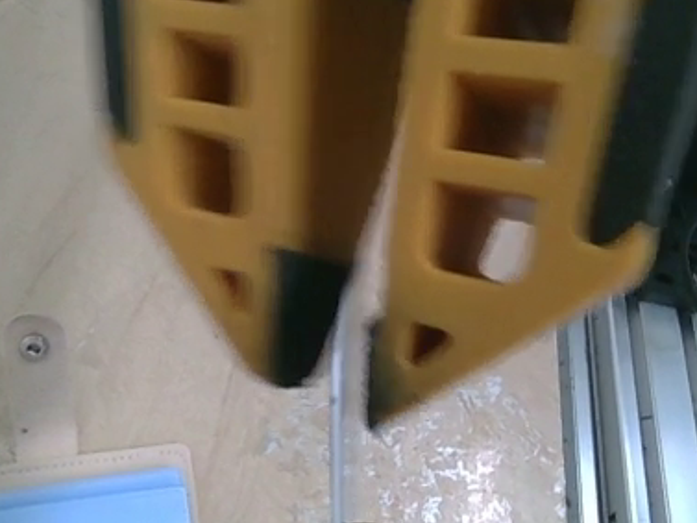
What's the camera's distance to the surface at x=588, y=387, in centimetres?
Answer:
33.9 cm
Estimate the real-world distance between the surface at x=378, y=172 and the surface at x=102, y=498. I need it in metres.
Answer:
0.202 m
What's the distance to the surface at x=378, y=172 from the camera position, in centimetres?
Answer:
10.7 cm
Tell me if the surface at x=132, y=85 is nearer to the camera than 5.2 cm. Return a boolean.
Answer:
False
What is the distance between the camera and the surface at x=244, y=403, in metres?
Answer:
0.295 m
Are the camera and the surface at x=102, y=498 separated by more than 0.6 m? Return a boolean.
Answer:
False
